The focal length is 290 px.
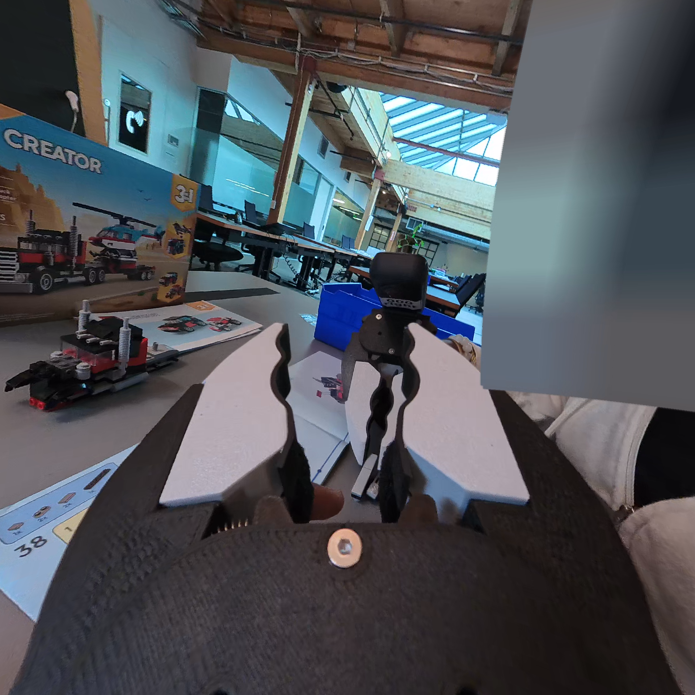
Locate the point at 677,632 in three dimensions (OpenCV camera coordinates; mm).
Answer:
(172, 149, 152)

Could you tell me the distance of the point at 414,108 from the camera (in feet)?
15.942

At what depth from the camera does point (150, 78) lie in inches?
154.92

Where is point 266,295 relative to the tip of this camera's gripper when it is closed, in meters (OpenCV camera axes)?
(-0.203, -0.120, 0.591)

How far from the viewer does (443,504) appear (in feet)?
0.216

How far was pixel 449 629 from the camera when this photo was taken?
41 mm

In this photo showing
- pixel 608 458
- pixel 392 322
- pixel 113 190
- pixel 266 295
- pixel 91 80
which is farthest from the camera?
pixel 266 295

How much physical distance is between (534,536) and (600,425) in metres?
0.226

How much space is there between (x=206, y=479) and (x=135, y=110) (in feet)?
18.960

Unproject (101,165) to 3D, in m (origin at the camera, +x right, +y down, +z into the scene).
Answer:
(-0.259, -0.192, 0.308)

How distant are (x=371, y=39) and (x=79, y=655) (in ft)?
17.062

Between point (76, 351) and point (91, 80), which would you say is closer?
point (76, 351)

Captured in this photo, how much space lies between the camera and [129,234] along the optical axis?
1.188 ft

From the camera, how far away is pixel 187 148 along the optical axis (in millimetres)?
4750

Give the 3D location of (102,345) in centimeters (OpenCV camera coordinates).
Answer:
(-19.0, -0.1, 22.6)

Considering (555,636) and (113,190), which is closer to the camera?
(555,636)

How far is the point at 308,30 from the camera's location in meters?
3.669

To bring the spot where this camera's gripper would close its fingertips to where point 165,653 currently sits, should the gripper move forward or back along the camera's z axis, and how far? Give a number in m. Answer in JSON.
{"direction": "back", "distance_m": 0.105}

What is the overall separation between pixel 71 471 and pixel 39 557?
5.4 centimetres

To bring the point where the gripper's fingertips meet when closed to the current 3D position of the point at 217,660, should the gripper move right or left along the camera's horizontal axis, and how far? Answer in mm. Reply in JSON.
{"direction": "left", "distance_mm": 16}

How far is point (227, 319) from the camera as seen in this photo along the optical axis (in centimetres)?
48.6

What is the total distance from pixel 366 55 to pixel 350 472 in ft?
16.120

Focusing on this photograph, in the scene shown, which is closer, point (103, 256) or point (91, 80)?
point (103, 256)

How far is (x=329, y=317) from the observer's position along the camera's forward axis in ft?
1.693

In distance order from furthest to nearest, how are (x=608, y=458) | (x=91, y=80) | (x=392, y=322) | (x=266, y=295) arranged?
1. (x=266, y=295)
2. (x=91, y=80)
3. (x=392, y=322)
4. (x=608, y=458)

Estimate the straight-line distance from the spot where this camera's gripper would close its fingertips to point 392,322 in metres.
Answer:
0.156

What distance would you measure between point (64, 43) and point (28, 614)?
0.550 m
